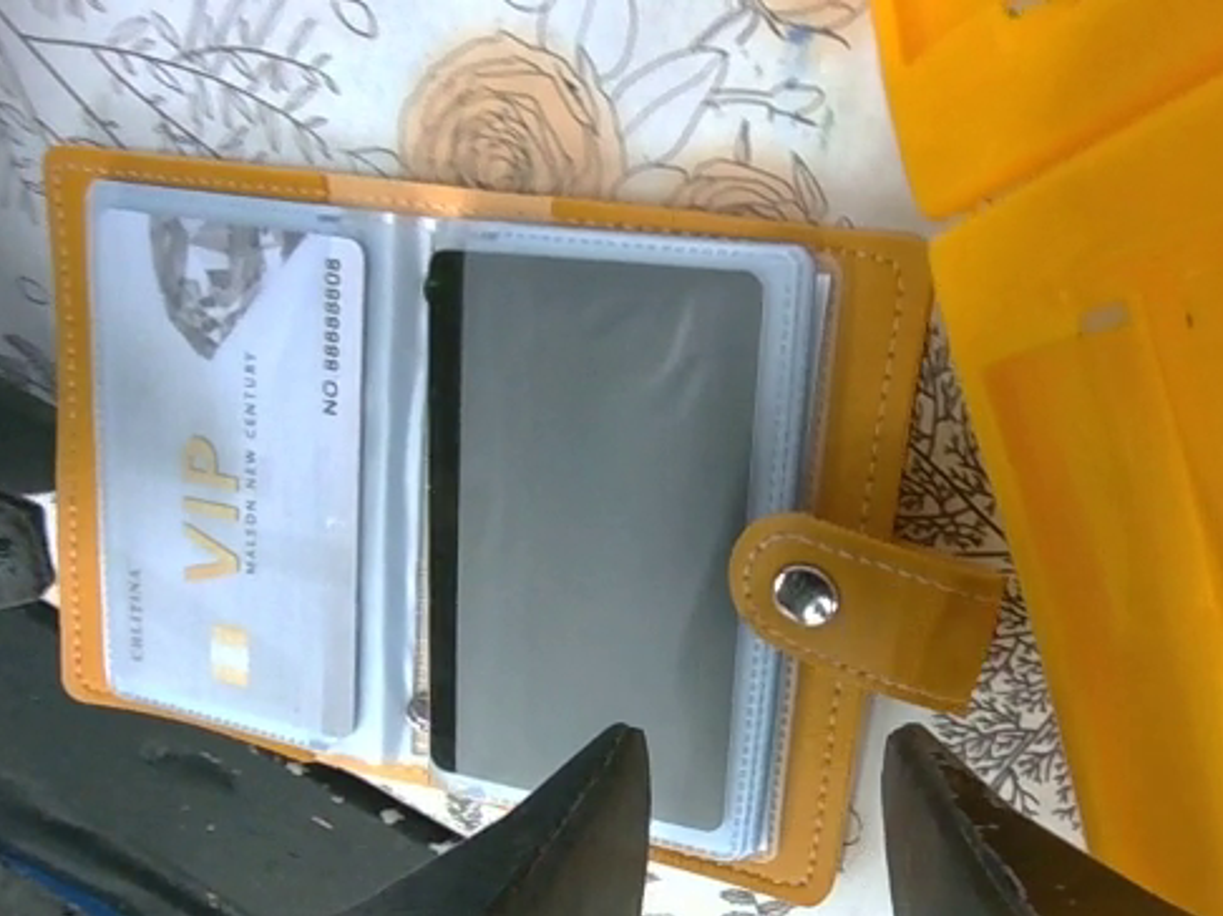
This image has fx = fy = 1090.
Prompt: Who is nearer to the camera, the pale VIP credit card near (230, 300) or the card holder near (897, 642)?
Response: The card holder

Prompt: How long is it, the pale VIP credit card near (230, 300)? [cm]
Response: About 9.1cm

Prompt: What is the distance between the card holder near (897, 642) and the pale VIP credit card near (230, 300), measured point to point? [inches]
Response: About 5.1in

